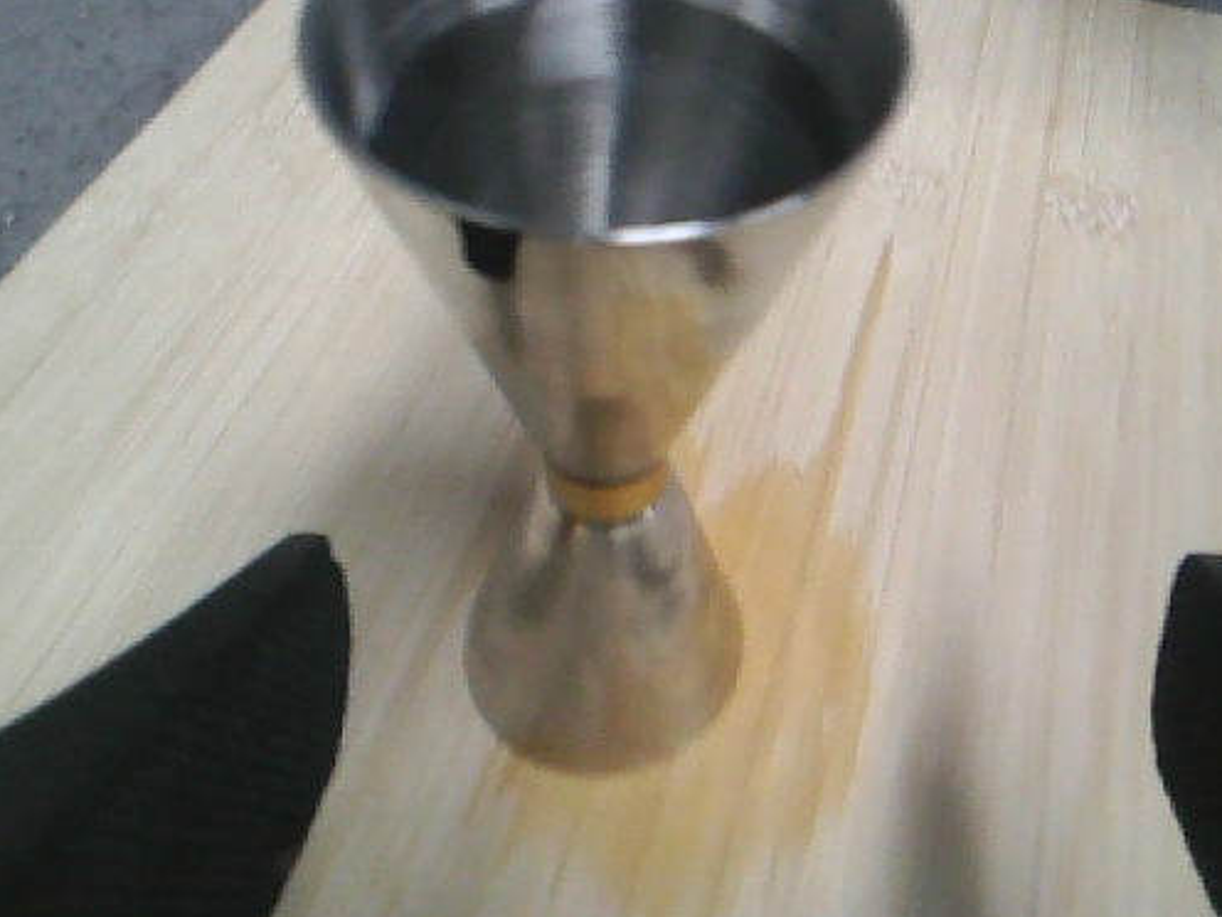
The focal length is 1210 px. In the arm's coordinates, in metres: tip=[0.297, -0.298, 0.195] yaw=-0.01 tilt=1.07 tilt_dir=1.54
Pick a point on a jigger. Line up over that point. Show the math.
Jigger: at (604, 361)
Going straight down, the gripper lands at: (727, 842)
Offset right in the image ≈ -0.015 m
Offset up in the image ≈ 0.010 m
Image right, in the arm's axes = (cos(yaw), sin(yaw)) = (cos(-0.01), sin(-0.01)) = (1.000, -0.010)
Image up, in the arm's axes = (-sin(yaw), cos(yaw)) = (0.010, 1.000)
Move = offset right × image right + offset up × image up = -0.015 × (1.000, -0.010) + 0.010 × (0.010, 1.000) = (-0.015, 0.010) m
Goal = tip + move = (0.297, -0.298) + (-0.015, 0.010) = (0.282, -0.288) m
Length of the move = √((-0.015)² + 0.010²) = 0.018 m
Lined up before the move (within 0.02 m)? 0.018 < 0.02, so yes
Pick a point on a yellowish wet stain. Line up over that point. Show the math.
Yellowish wet stain: at (789, 582)
Going straight down, the gripper lands at: (727, 842)
Offset right in the image ≈ 0.009 m
Offset up in the image ≈ 0.038 m
Image right, in the arm's axes = (cos(yaw), sin(yaw)) = (cos(-0.01), sin(-0.01)) = (1.000, -0.010)
Image up, in the arm's axes = (-sin(yaw), cos(yaw)) = (0.010, 1.000)
Move = offset right × image right + offset up × image up = 0.009 × (1.000, -0.010) + 0.038 × (0.010, 1.000) = (0.009, 0.038) m
Goal = tip + move = (0.297, -0.298) + (0.009, 0.038) = (0.306, -0.260) m
Length of the move = √(0.009² + 0.038²) = 0.039 m
Lined up before the move (within 0.02 m)? 0.039 ≥ 0.02, so no
